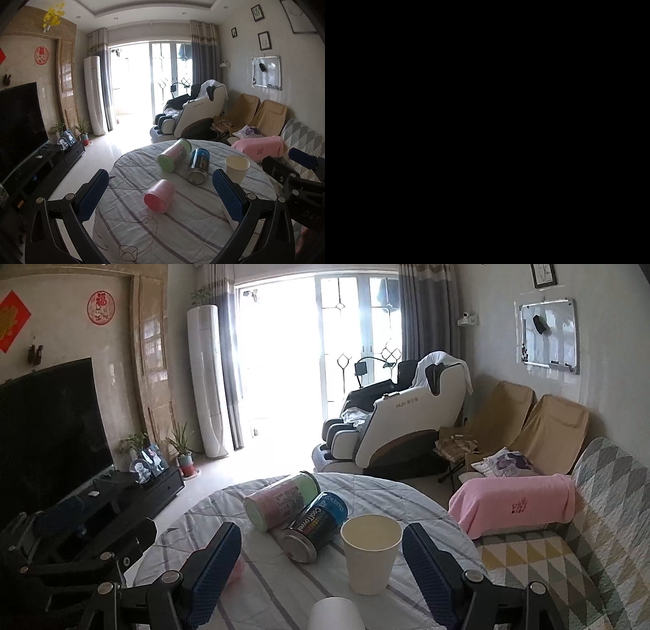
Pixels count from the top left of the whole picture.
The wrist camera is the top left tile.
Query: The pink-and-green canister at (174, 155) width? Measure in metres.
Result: 0.062 metres.
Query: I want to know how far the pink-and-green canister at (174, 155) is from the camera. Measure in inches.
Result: 14.8 inches.
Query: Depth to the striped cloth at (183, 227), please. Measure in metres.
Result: 0.207 metres.
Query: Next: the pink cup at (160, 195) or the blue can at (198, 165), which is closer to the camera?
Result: The pink cup.
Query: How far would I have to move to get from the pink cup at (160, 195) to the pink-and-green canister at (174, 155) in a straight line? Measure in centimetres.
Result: 15.9 centimetres.
